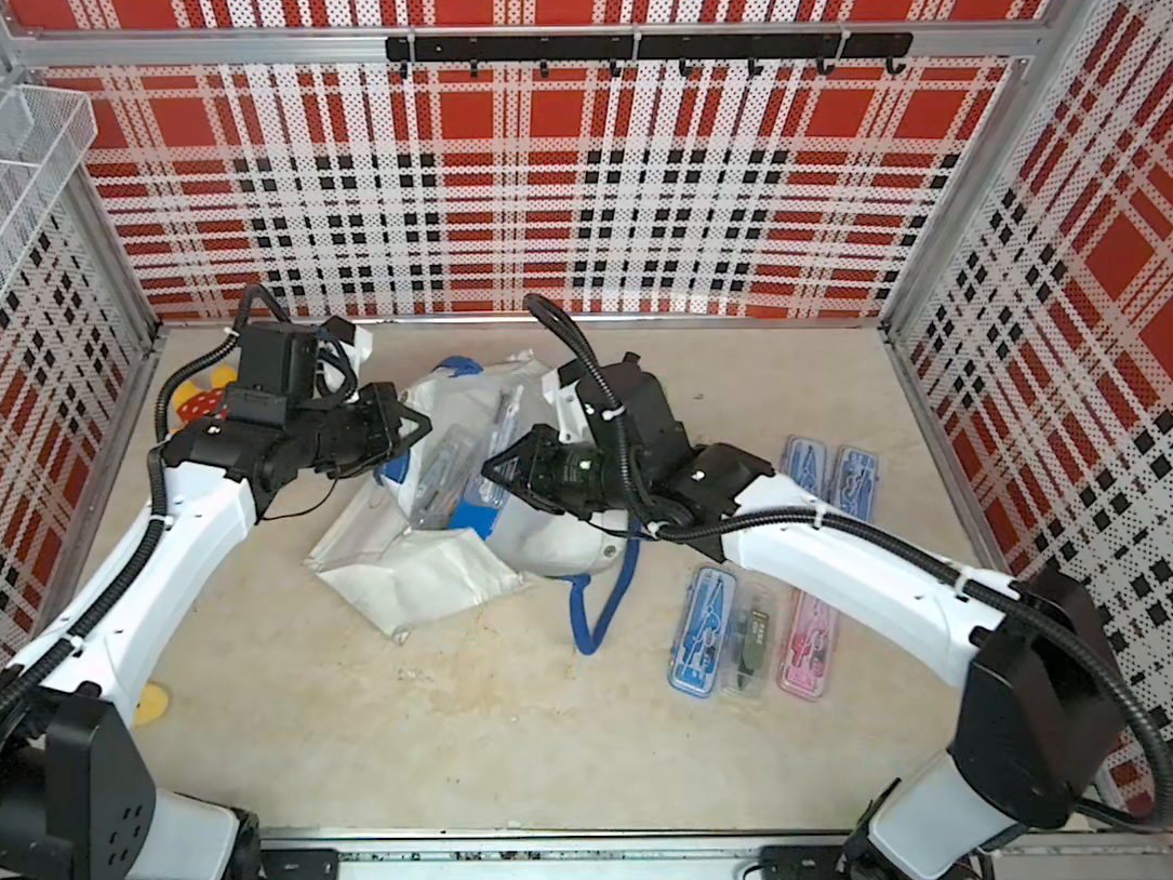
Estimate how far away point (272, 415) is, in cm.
62.9
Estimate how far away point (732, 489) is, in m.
0.587
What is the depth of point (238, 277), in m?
1.230
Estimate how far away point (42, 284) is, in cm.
101.5
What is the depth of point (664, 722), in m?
0.861
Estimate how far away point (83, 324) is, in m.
1.115
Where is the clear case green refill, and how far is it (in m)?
(746, 655), 0.882 m
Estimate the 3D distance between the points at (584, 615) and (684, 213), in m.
0.623
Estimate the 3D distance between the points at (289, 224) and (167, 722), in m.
0.675
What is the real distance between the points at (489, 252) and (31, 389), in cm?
64.5
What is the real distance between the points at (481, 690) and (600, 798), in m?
0.163
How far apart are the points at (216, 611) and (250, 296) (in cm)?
45.8
